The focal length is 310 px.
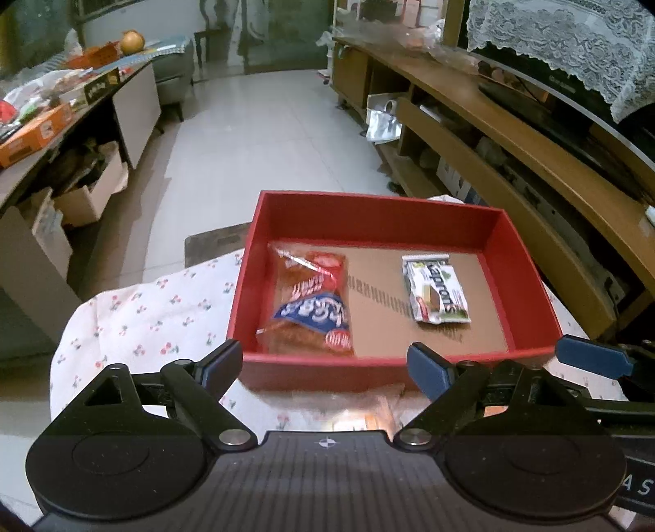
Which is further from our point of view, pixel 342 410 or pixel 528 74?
pixel 528 74

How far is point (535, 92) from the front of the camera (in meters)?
0.567

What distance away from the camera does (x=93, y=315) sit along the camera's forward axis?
0.254 m

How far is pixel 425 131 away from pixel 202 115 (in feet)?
4.137

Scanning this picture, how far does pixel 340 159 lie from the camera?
40.76 inches

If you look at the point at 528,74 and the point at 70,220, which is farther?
the point at 70,220

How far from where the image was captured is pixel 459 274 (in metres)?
0.335

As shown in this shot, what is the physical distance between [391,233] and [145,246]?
0.682 meters

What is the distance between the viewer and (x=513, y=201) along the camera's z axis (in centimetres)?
40.6

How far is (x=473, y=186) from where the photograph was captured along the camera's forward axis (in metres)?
0.494

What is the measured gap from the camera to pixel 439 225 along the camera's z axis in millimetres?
332

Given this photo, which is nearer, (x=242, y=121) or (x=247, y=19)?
(x=242, y=121)

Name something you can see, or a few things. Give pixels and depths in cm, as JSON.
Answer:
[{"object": "white-and-green wafer packet", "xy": [438, 288], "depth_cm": 29.7}, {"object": "red box", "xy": [528, 282], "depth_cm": 26.4}, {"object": "orange-and-blue snack bag", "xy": [313, 305], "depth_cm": 26.3}, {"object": "white cloth", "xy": [156, 315], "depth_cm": 27.4}]

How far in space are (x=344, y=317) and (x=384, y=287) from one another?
2.77 inches

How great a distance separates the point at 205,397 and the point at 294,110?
5.114 feet

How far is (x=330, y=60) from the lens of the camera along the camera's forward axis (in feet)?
4.903

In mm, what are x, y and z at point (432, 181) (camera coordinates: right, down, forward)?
(276, -251, 743)

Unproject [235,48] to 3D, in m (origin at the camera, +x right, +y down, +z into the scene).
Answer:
(-0.787, -1.957, 1.994)
